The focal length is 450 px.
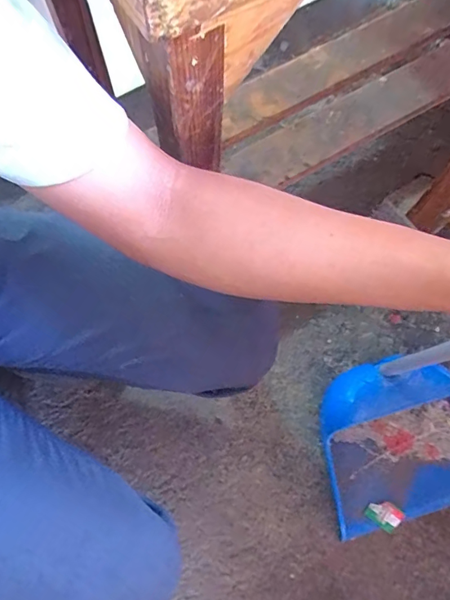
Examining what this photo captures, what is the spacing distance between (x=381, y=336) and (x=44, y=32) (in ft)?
2.18

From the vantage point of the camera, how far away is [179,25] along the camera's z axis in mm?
209

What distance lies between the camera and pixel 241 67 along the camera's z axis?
0.29 metres

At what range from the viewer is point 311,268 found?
0.27 meters

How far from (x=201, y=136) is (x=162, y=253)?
0.315ft

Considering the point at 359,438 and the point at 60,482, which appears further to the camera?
the point at 359,438

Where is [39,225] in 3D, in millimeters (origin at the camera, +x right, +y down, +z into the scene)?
(-173, -69, 416)

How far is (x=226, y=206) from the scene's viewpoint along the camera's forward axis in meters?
0.29

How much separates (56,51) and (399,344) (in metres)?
0.68

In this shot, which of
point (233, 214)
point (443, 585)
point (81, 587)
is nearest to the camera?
point (233, 214)

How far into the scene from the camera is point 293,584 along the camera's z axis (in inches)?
25.40

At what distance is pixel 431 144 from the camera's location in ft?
2.61

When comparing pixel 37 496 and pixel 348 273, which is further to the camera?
pixel 37 496

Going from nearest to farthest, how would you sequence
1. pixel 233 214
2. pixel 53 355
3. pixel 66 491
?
pixel 233 214, pixel 66 491, pixel 53 355

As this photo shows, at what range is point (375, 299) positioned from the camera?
0.874ft

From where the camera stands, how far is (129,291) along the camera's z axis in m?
0.43

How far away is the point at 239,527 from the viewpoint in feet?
2.18

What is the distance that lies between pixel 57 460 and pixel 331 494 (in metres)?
0.44

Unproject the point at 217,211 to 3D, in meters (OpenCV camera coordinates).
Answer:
(-0.005, -0.057, 0.287)

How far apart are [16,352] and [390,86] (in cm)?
66.0

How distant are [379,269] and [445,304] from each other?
0.139ft

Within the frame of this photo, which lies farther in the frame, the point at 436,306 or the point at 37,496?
the point at 37,496

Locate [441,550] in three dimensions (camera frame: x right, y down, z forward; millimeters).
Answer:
(319, 369, 656)
